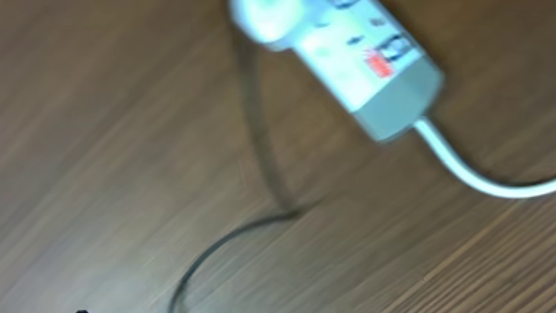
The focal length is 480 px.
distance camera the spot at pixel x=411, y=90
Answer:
33.6 centimetres from the camera.
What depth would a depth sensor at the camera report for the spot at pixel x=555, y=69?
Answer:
Roughly 32.4 centimetres.
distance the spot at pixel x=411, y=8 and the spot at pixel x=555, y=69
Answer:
Best guess: 11.5 centimetres.
